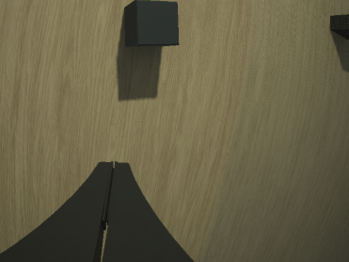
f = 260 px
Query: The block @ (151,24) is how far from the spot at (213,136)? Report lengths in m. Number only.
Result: 0.22
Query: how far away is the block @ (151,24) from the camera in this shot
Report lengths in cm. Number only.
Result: 29
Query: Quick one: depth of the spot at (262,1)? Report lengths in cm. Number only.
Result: 122
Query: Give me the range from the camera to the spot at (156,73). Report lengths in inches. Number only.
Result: 14
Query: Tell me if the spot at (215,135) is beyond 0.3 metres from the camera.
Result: yes
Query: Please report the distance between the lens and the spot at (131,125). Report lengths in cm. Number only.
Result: 37
